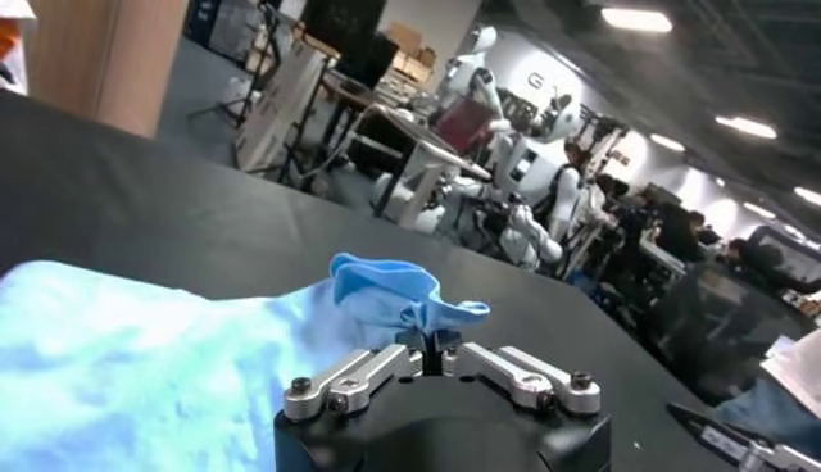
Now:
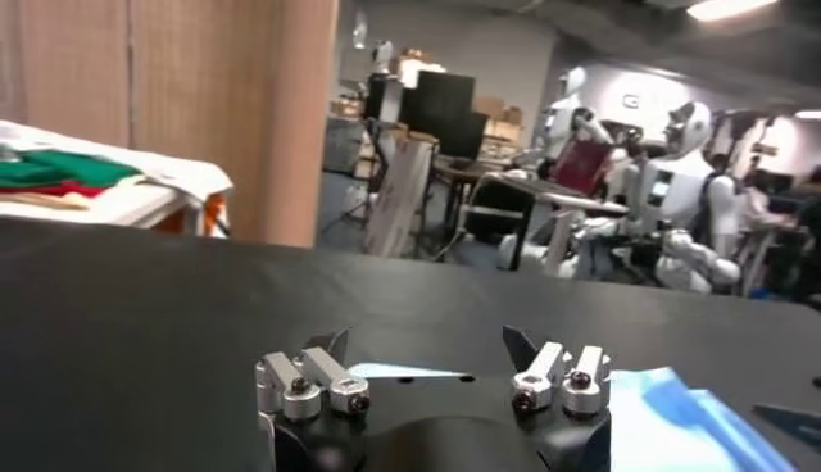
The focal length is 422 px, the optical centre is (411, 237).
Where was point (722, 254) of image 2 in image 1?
[553, 236]
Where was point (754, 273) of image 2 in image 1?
[579, 257]
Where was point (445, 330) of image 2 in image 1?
[219, 243]
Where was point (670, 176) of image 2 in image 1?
[534, 157]
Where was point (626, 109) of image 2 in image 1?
[529, 86]
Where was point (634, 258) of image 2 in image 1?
[486, 222]
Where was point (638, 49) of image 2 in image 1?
[554, 31]
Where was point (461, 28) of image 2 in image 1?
out of view
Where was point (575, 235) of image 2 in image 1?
[442, 188]
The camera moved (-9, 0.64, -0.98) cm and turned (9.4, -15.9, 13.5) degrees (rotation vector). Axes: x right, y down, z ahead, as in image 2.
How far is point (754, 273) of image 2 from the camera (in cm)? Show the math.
In image 1: (579, 257)
Lens distortion: small
Corrected for the turn = (579, 257) rotated by (-9.4, 15.9, -13.5) degrees = (748, 274)
Disparity in x = 748 - 754 = -6 px, too small to triangulate
Depth by eye ~ 312.9 cm
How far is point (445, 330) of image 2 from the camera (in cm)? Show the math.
In image 1: (219, 243)
Lens distortion: small
Corrected for the turn = (219, 243) rotated by (-9.4, 15.9, -13.5) degrees = (358, 339)
Disparity in x = 358 - 445 = -87 px
Pixels from centre = 358 - 411 = -53 px
Depth = (focal length * move right - pixels from centre * move ahead) / disparity = (422 * (-9) - (-53) * (-0.98)) / (-87) = (-3798 - 51.94) / (-87) = -3849.94 / (-87) = 44.3 cm
